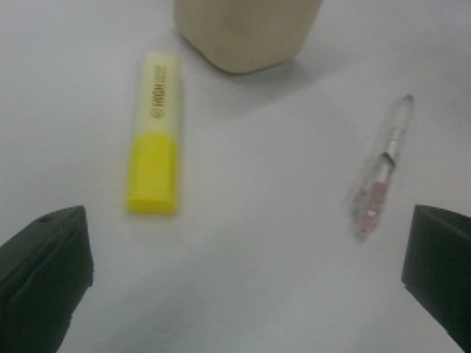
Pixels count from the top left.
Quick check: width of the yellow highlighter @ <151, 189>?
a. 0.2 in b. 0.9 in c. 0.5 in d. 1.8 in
b. 0.9 in
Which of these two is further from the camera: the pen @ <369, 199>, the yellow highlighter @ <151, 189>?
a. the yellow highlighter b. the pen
b. the pen
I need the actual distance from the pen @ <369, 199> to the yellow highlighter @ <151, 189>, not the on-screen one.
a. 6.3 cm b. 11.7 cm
b. 11.7 cm
